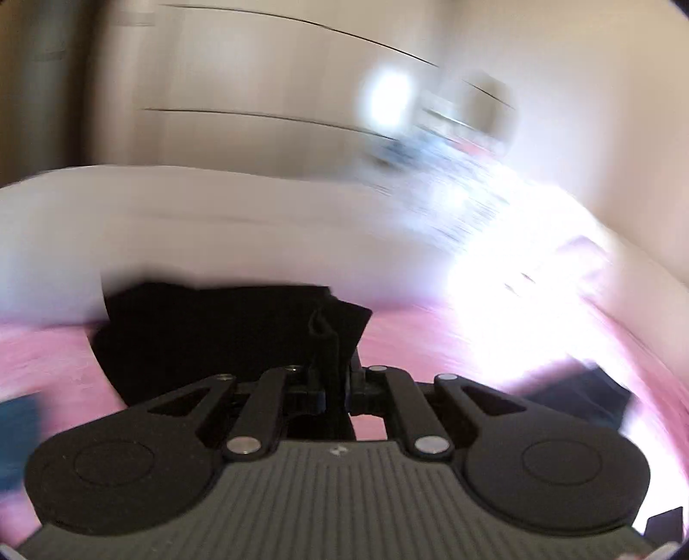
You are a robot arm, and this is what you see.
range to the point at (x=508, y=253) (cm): 78.5
